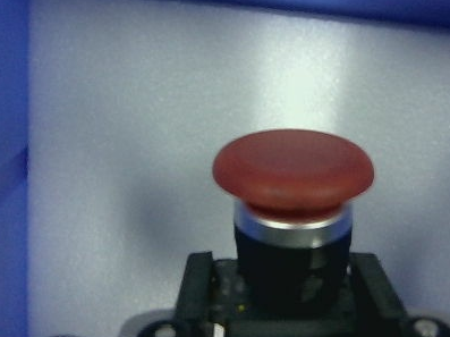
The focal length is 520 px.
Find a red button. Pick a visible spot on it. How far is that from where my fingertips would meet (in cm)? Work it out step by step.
Where the fingertips would meet: pixel (282, 289), depth ≈ 16.0 cm
Red button: pixel (291, 174), depth ≈ 12.9 cm
Ahead = object depth - fingertip depth = 12.9 - 16.0 = -3.1 cm
Right of the fingertips ≈ 0.0 cm
Down from the fingertips ≈ -4.0 cm
Straight-line distance = sqrt(ahead^2 + right^2 + down^2) = sqrt((-3.1)^2 + 0.0^2 + (-4.0)^2) = 5.1 cm
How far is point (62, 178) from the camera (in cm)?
17.8
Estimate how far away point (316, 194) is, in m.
0.127
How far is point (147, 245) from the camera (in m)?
0.184
